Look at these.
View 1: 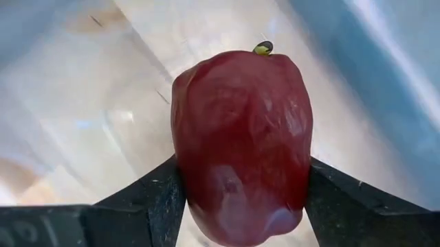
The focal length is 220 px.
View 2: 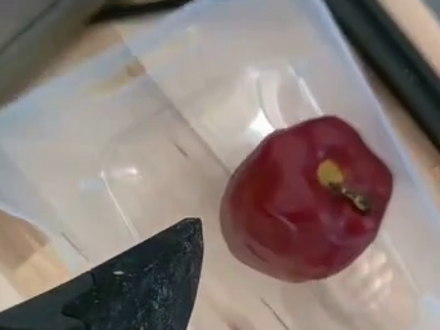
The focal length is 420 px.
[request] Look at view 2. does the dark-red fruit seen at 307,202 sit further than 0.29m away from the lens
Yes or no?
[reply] No.
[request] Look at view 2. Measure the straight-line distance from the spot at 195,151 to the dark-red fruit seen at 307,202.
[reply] 0.100m or so.
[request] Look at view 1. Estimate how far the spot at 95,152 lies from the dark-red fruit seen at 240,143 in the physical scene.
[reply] Best guess: 0.114m.
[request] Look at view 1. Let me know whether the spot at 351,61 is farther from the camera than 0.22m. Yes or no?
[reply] No.
